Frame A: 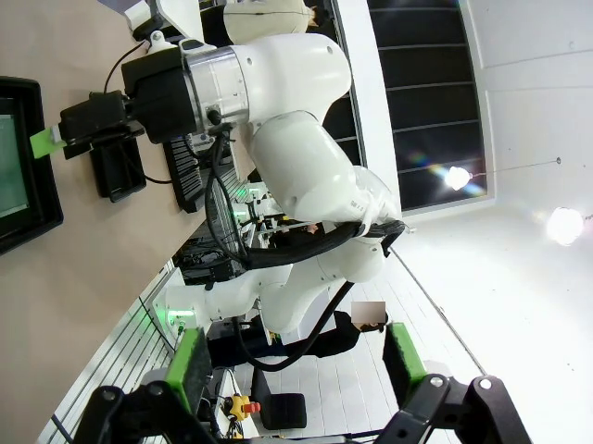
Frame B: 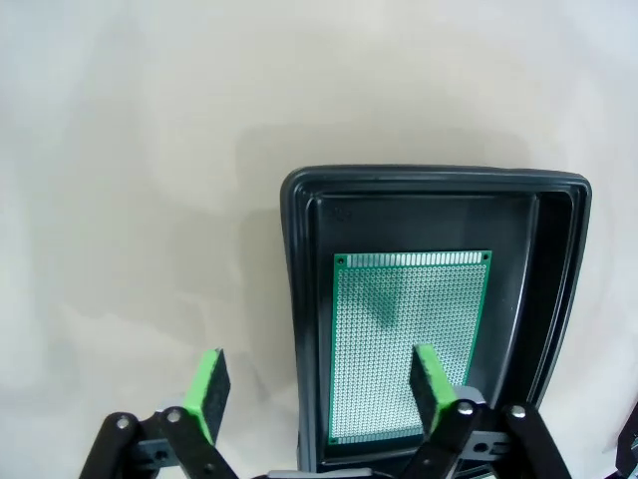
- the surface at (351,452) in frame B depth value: 0.20m
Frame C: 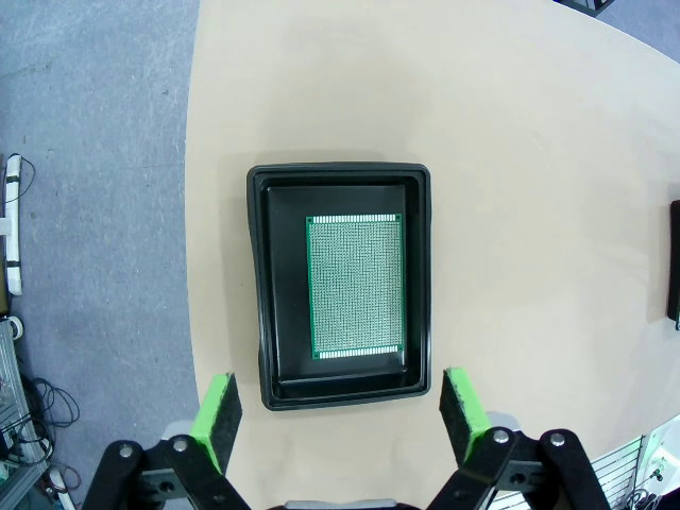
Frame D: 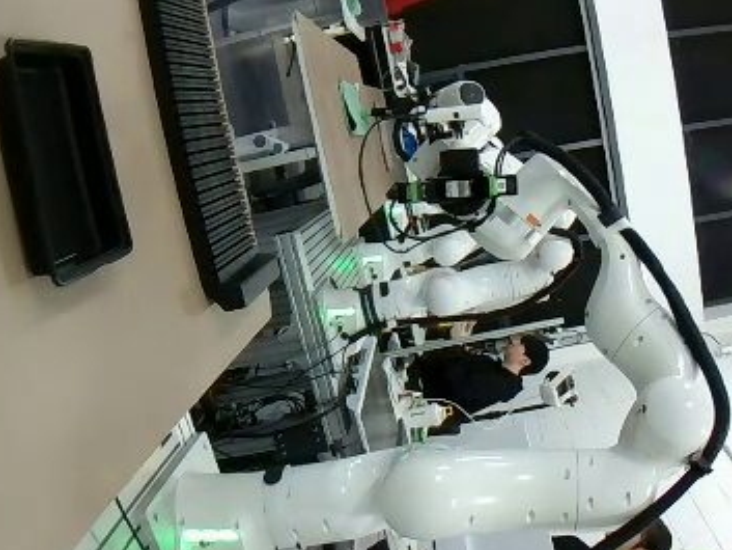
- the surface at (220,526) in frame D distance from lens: 0.93m
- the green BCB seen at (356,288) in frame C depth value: 0.32m
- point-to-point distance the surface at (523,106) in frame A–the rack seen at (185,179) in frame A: 4.92m
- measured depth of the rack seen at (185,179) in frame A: 0.89m
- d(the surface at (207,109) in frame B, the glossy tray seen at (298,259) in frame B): 0.07m
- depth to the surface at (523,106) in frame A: 3.85m
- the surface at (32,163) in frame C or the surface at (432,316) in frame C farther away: the surface at (32,163) in frame C
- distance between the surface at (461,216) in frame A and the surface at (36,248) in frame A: 5.78m
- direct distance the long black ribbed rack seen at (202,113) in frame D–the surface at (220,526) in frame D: 0.53m
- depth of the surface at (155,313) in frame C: 1.14m
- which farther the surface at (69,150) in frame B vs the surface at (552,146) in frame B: the surface at (552,146) in frame B
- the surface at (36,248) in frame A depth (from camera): 0.32m
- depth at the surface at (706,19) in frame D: 4.74m
